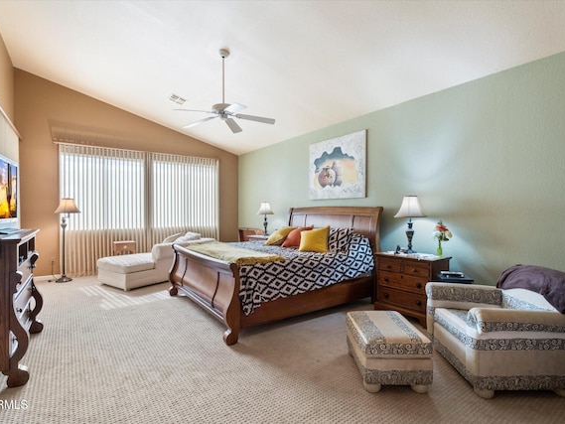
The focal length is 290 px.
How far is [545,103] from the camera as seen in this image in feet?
9.34

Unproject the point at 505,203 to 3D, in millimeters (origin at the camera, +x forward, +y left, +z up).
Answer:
(3112, -2331, 93)

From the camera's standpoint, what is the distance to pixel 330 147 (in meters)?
5.03

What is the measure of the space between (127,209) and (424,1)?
5.96 m

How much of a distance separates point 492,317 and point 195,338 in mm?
2515

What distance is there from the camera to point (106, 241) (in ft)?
19.1

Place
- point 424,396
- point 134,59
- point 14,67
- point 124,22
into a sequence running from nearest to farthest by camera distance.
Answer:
point 424,396 → point 124,22 → point 134,59 → point 14,67

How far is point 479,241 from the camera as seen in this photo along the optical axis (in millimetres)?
3315

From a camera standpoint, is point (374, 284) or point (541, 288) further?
point (374, 284)

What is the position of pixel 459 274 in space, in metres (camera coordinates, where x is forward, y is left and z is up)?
(3.08, -1.83, -0.65)

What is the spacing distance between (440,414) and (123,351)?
99.7 inches

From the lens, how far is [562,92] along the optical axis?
9.02 feet

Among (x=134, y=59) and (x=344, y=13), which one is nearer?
(x=344, y=13)

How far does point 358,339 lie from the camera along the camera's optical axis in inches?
87.2

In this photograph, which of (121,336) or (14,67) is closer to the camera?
(121,336)

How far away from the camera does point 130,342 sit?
9.09ft

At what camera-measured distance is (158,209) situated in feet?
21.2

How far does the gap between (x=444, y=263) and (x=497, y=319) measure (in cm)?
133

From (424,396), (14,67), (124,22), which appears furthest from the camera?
(14,67)

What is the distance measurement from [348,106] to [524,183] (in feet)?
7.90

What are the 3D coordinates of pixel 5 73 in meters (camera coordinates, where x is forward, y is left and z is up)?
(4.32, 4.24, 2.11)

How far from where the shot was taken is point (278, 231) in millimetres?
4856

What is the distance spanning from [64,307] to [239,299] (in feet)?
8.65
